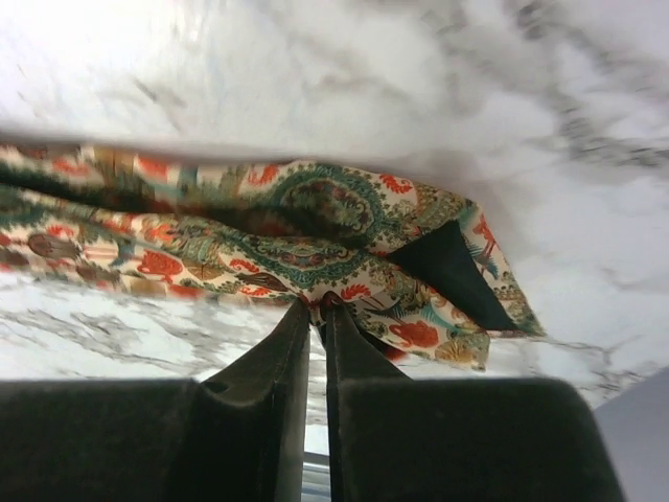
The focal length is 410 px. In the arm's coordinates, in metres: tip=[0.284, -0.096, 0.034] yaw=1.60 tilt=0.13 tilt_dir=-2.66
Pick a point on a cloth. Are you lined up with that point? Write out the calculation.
Cloth: at (115, 220)
Going straight down, the gripper lands at: (325, 262)
Offset right in the picture ≈ -0.067 m
Offset up in the picture ≈ 0.033 m
Picture right, in the arm's axes = (cos(yaw), sin(yaw)) = (cos(1.60), sin(1.60)) = (-0.029, 1.000)
Picture up, in the arm's axes = (-sin(yaw), cos(yaw)) = (-1.000, -0.029)
Move = offset right × picture right + offset up × picture up = -0.067 × (-0.029, 1.000) + 0.033 × (-1.000, -0.029) = (-0.031, -0.068) m
Target = tip + move = (0.284, -0.096) + (-0.031, -0.068) = (0.253, -0.164) m
Distance to move = √((-0.031)² + (-0.068)²) = 0.075 m
Lined up (within 0.02 m)? 0.075 ≥ 0.02, so no
